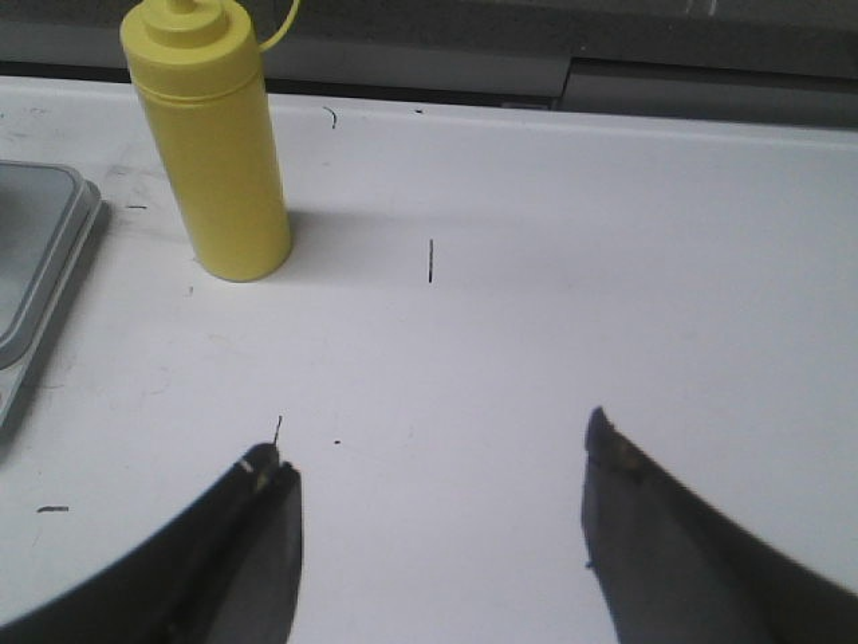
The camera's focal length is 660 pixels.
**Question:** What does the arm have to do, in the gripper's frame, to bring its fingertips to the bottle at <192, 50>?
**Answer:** Left: 11.0 centimetres, then up: 7.4 centimetres, then forward: 22.5 centimetres

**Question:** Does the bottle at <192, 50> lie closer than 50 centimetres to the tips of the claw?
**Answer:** Yes

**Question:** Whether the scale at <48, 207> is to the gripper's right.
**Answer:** No

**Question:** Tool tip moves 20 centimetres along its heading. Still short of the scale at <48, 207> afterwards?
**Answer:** Yes

